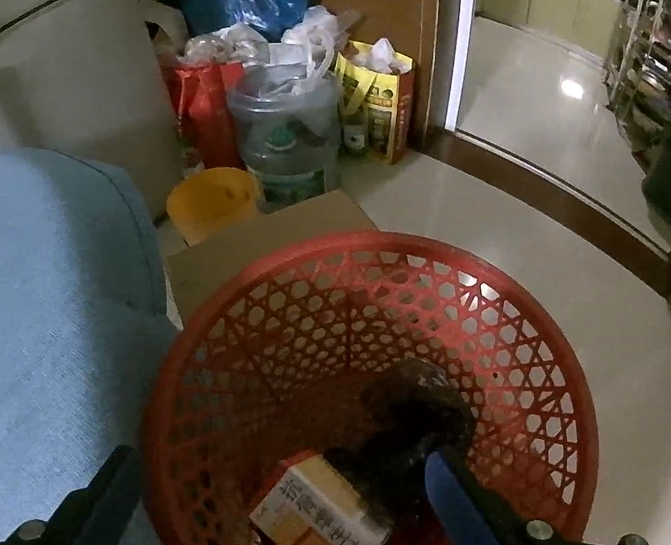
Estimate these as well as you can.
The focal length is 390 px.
the spot at pixel 179,301 or the spot at pixel 354,490 nearer camera: The spot at pixel 354,490.
the spot at pixel 26,135 depth (from camera): 564 mm.
spatial distance the spot at pixel 174,147 to the spot at pixel 26,135: 432 mm.
range to the spot at pixel 211,279: 367 mm.
the spot at pixel 59,359 depth: 131 mm.
which farther the spot at pixel 256,466 or the spot at pixel 174,147: The spot at pixel 174,147.
